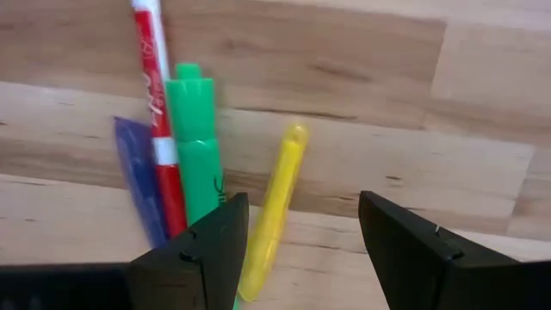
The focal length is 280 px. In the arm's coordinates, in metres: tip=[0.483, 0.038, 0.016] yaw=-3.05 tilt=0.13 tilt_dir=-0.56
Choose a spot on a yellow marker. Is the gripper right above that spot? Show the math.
Yellow marker: pixel (263, 244)
Spot straight below the gripper: (307, 184)
Error right in the image ≈ -0.020 m
Error up in the image ≈ -0.027 m
Image right, in the arm's axes = (cos(yaw), sin(yaw)) = (cos(-3.05), sin(-3.05)) = (-0.996, -0.091)
Image up, in the arm's axes = (-sin(yaw), cos(yaw)) = (0.091, -0.996)
Move = error right × image right + error up × image up = -0.020 × (-0.996, -0.091) + (-0.027) × (0.091, -0.996) = (0.017, 0.029) m
Target = tip + move = (0.483, 0.038) + (0.017, 0.029) = (0.500, 0.067) m
Length of the move = √(0.017² + 0.029²) = 0.034 m
Lined up (within 0.02 m)? 0.034 ≥ 0.02, so no
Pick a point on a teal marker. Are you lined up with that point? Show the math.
Teal marker: pixel (190, 89)
Spot straight below the gripper: (307, 184)
Error right in the image ≈ -0.046 m
Error up in the image ≈ 0.042 m
Image right, in the arm's axes = (cos(yaw), sin(yaw)) = (cos(-3.05), sin(-3.05)) = (-0.996, -0.091)
Image up, in the arm's axes = (-sin(yaw), cos(yaw)) = (0.091, -0.996)
Move = error right × image right + error up × image up = -0.046 × (-0.996, -0.091) + 0.042 × (0.091, -0.996) = (0.050, -0.038) m
Target = tip + move = (0.483, 0.038) + (0.050, -0.038) = (0.533, 0.000) m
Length of the move = √(0.050² + (-0.038)²) = 0.063 m
Lined up (within 0.02 m)? 0.063 ≥ 0.02, so no
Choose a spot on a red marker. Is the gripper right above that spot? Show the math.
Red marker: pixel (176, 220)
Spot straight below the gripper: (307, 184)
Error right in the image ≈ -0.058 m
Error up in the image ≈ -0.015 m
Image right, in the arm's axes = (cos(yaw), sin(yaw)) = (cos(-3.05), sin(-3.05)) = (-0.996, -0.091)
Image up, in the arm's axes = (-sin(yaw), cos(yaw)) = (0.091, -0.996)
Move = error right × image right + error up × image up = -0.058 × (-0.996, -0.091) + (-0.015) × (0.091, -0.996) = (0.056, 0.020) m
Target = tip + move = (0.483, 0.038) + (0.056, 0.020) = (0.539, 0.058) m
Length of the move = √(0.056² + 0.020²) = 0.059 m
Lined up (within 0.02 m)? 0.059 ≥ 0.02, so no
